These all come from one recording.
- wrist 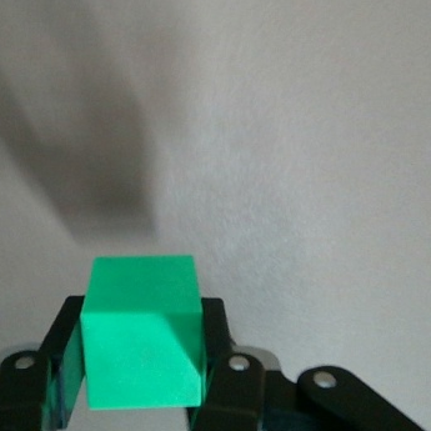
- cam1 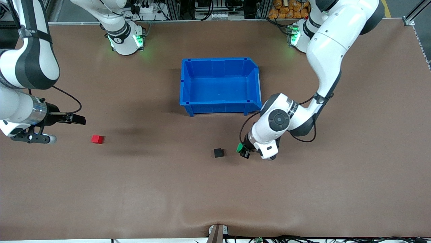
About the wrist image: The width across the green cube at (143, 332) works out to 3.4 centimeters.
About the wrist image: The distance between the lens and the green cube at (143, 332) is 13.8 centimeters.
